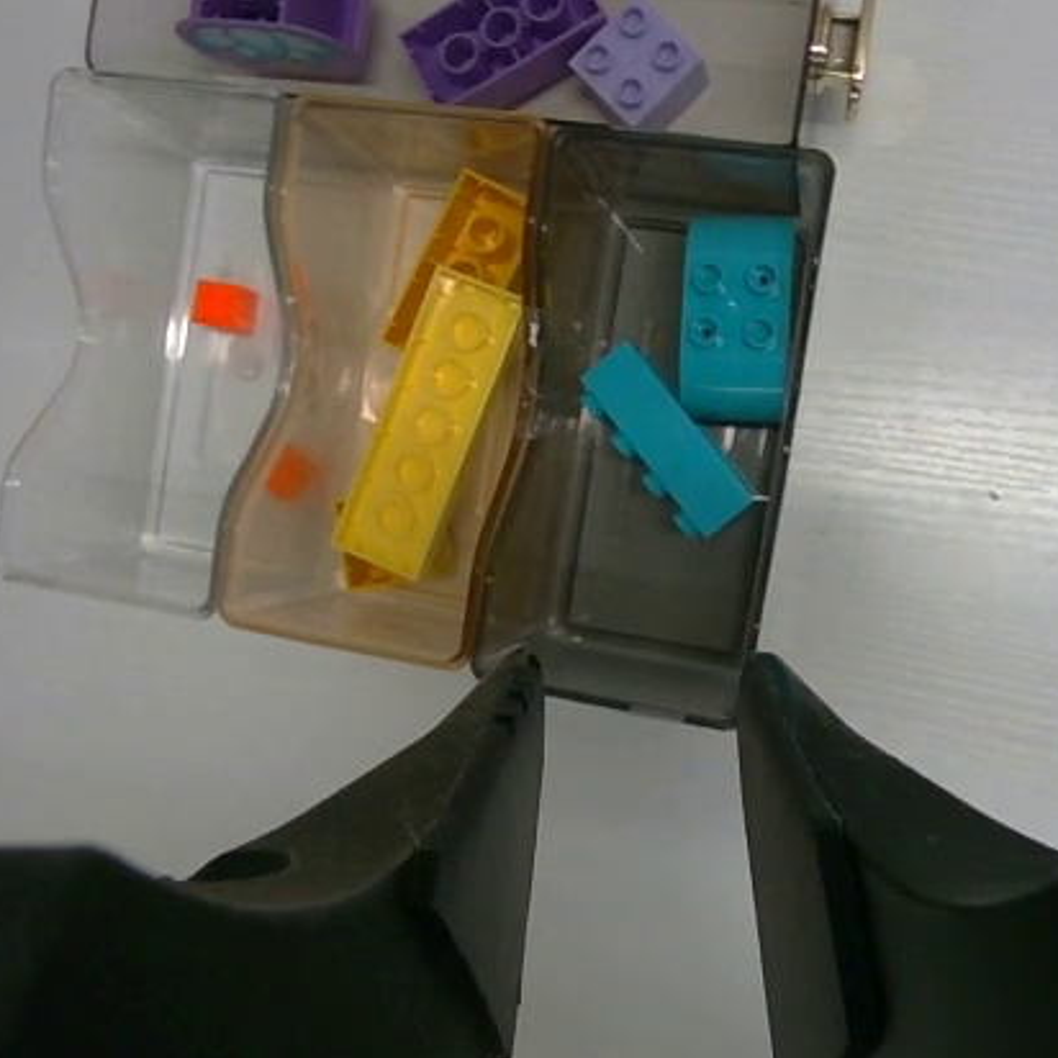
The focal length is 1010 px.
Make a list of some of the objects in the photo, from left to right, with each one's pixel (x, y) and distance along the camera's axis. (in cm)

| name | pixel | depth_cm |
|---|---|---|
| clear plastic bin | [360, 188] | 33.6 |
| yellow toy brick | [394, 517] | 32.1 |
| yellow toy brick | [478, 234] | 33.6 |
| clear plastic bin | [591, 573] | 34.5 |
| teal toy brick | [625, 391] | 30.9 |
| teal toy brick | [738, 286] | 29.5 |

